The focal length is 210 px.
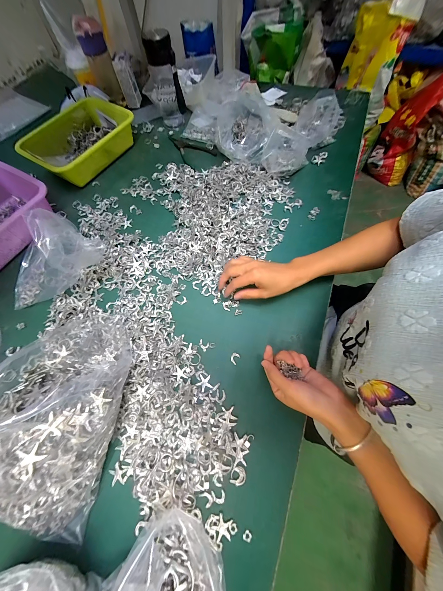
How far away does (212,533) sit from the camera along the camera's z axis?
270mm

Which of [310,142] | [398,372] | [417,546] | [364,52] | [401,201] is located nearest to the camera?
[398,372]

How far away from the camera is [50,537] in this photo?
0.859 ft

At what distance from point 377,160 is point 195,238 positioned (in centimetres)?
168.9

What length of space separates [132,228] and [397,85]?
71.02 inches

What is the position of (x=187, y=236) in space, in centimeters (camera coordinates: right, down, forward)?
(-7.6, -13.2, 46.1)

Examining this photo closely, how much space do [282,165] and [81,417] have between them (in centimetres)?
62.1

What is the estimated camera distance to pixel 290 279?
33.9 cm

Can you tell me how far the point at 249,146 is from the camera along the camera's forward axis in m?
0.552

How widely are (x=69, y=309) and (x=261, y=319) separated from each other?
1.203 feet

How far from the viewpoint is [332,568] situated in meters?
0.740

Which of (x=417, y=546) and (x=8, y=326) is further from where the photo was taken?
(x=8, y=326)

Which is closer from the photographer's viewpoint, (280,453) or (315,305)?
(280,453)

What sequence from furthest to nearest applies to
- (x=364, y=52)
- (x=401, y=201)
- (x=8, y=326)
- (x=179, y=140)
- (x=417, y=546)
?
(x=401, y=201) → (x=364, y=52) → (x=179, y=140) → (x=8, y=326) → (x=417, y=546)

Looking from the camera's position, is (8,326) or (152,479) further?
(8,326)

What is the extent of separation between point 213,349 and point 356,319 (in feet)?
0.730

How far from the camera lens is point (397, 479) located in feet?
0.791

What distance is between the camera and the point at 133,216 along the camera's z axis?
50.1cm

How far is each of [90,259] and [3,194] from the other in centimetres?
33.8

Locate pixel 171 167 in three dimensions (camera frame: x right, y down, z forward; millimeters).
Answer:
(-133, -342, 549)

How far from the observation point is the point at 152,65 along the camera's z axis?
20.28 inches

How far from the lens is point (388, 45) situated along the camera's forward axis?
1.024m

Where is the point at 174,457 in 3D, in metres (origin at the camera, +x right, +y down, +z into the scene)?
(-0.068, 0.234, 0.298)
